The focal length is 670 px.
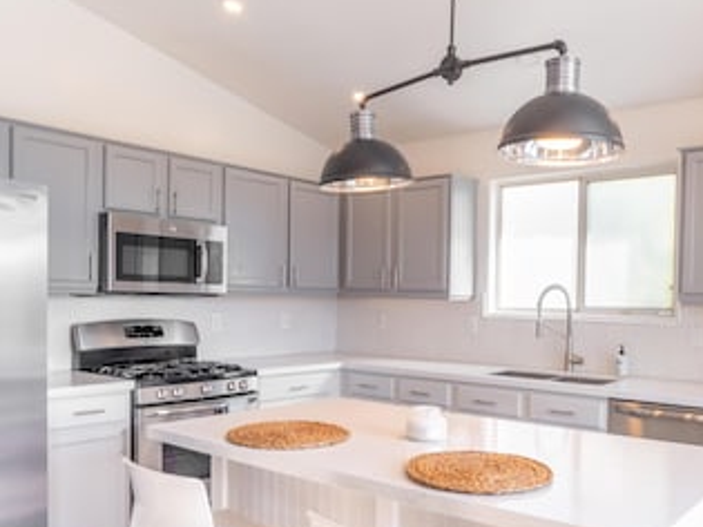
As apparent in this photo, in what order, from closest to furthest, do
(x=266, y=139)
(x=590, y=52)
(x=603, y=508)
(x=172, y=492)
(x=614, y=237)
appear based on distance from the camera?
(x=603, y=508)
(x=172, y=492)
(x=590, y=52)
(x=614, y=237)
(x=266, y=139)

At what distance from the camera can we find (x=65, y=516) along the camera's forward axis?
10.3 feet

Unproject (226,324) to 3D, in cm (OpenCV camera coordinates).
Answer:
(-85, 44, 466)

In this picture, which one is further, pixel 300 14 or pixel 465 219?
pixel 465 219

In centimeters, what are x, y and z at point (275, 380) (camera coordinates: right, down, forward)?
(-46, 74, 415)

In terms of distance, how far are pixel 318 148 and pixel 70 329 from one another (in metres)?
2.27

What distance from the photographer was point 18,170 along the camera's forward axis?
136 inches

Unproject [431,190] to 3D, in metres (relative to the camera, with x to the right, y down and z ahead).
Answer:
(0.55, -0.47, 4.49)

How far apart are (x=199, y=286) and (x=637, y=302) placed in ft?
8.60

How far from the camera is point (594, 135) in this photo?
5.39ft

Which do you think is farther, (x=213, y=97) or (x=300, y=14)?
(x=213, y=97)

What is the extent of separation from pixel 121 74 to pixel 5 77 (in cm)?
66

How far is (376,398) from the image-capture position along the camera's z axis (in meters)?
4.34

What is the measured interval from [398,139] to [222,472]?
3.25m

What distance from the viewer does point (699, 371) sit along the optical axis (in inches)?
140

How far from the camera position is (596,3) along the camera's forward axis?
122 inches

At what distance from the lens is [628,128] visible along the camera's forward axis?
155 inches

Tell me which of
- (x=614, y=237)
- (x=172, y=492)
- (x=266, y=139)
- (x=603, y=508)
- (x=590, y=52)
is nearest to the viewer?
(x=603, y=508)

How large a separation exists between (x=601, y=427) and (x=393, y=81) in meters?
2.29

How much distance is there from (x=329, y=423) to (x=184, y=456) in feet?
5.17

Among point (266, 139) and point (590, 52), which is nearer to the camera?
point (590, 52)

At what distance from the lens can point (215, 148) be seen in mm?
4650

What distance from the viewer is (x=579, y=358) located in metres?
4.00
